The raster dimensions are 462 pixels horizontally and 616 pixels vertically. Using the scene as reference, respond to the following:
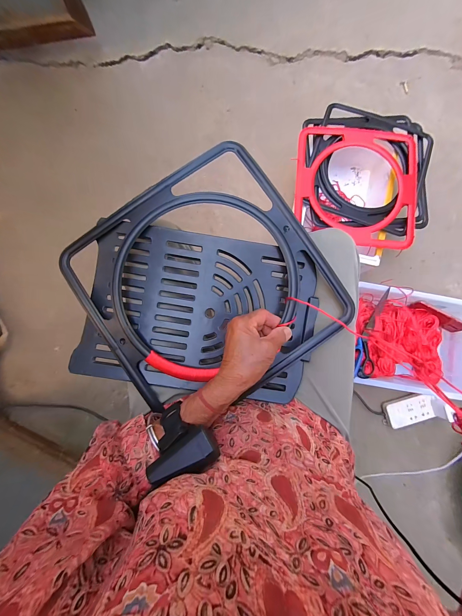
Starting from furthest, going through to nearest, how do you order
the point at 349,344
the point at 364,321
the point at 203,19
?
the point at 203,19
the point at 364,321
the point at 349,344

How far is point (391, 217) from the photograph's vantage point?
0.68 m

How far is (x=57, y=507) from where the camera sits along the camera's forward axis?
23.2 centimetres

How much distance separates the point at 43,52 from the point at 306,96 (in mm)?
950

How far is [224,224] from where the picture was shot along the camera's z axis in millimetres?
816

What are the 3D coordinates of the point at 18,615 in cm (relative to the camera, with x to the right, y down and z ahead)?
(-13.1, 19.0, 14.7)

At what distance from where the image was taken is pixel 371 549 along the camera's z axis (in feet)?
0.59

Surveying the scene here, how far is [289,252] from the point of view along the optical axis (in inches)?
13.51

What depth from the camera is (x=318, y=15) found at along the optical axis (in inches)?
36.28

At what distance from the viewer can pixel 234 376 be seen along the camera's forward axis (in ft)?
0.92

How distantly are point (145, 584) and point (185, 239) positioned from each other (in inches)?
13.94

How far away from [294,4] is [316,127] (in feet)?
2.14

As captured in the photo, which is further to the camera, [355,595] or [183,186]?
[183,186]

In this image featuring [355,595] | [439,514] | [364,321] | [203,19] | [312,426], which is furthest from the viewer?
[203,19]

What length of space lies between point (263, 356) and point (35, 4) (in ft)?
4.37

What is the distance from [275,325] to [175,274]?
0.17m

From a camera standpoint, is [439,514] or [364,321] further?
[439,514]

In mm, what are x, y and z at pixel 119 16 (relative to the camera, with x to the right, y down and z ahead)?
(-418, -1091, 891)

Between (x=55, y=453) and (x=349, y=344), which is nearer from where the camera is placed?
(x=349, y=344)

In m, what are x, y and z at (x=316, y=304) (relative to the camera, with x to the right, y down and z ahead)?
(0.132, -0.006, 0.366)

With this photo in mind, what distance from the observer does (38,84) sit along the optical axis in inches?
33.48

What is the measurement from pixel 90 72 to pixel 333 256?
112.8 cm

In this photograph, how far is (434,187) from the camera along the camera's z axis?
89.1 centimetres
